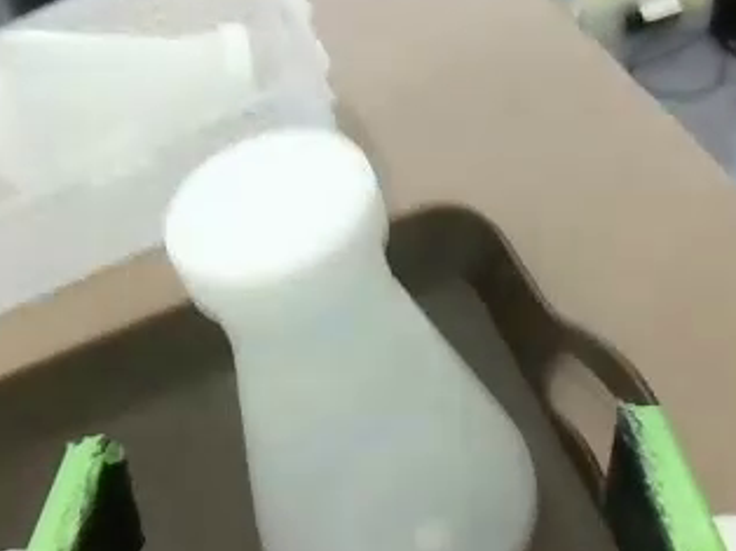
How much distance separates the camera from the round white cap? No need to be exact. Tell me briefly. 185mm or so.
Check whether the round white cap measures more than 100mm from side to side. no
